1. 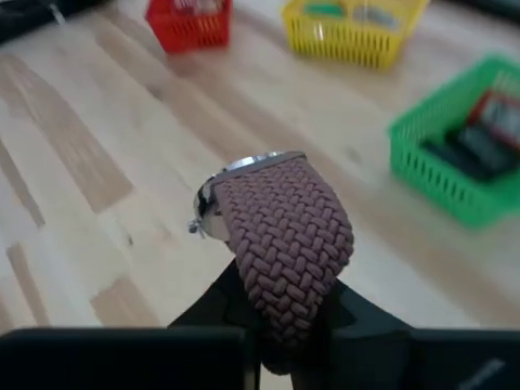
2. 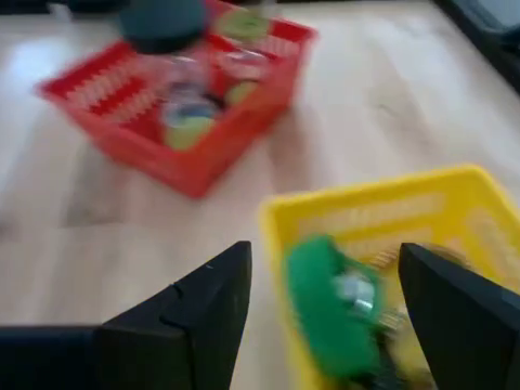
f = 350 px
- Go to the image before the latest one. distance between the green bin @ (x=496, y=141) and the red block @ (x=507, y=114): 3.1 cm
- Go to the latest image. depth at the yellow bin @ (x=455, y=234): 18.8 cm
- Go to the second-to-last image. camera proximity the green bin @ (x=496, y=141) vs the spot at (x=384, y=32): the green bin @ (x=496, y=141)
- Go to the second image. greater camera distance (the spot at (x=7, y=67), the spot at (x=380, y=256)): the spot at (x=7, y=67)
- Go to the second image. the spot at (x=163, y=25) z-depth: 17.0 cm
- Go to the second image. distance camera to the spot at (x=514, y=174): 23.3 cm
